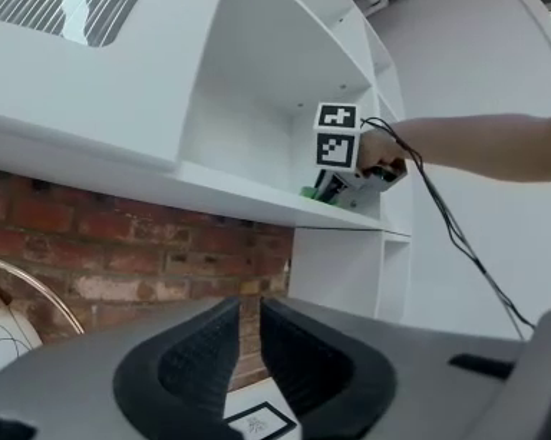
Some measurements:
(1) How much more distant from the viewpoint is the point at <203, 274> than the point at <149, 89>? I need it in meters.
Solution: Something like 0.378 metres.
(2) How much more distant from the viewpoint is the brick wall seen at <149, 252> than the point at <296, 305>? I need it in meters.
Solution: Something like 0.290 metres.
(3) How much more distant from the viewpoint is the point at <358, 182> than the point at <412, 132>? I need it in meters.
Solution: Something like 0.060 metres.
